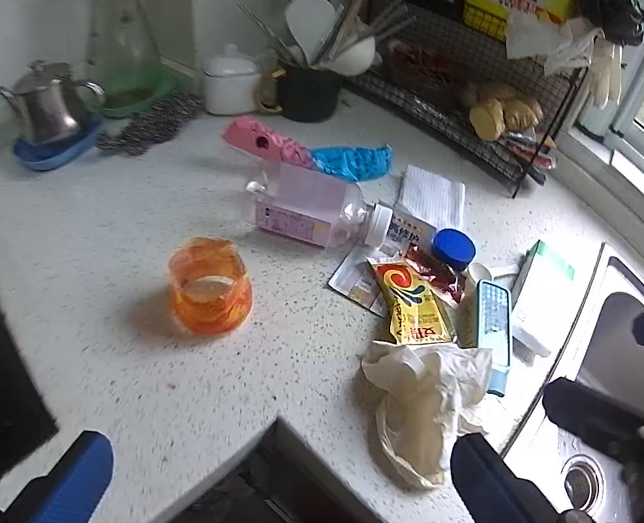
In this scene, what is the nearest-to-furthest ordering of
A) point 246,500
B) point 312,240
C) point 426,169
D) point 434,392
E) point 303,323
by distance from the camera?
point 434,392, point 303,323, point 312,240, point 426,169, point 246,500

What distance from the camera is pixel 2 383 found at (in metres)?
0.231

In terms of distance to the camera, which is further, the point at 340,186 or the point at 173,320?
the point at 340,186

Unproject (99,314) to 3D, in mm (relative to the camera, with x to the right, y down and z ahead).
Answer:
(-185, 40, 294)

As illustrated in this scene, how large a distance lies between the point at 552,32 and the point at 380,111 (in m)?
0.287

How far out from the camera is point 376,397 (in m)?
0.286

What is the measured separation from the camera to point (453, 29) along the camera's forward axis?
1.747ft

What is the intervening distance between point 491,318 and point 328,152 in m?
0.245

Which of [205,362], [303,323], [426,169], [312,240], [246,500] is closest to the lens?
[205,362]

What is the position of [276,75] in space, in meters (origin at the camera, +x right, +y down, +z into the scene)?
(-0.051, -0.240, 0.469)

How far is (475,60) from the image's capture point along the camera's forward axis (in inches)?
21.19

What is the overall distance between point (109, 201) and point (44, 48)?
0.985 feet

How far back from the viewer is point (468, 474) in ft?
0.298

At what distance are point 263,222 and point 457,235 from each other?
19.1 centimetres

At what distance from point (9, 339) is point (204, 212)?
22.3cm

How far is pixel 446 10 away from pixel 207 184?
0.408 metres

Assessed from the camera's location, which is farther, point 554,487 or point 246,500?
point 246,500

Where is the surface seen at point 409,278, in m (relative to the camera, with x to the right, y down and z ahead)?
(0.079, 0.014, 0.354)

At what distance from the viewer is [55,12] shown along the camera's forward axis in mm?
385

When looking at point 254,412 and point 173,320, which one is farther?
point 173,320

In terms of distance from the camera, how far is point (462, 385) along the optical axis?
9.55 inches

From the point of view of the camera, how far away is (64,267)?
318 mm

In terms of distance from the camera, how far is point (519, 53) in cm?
37.6
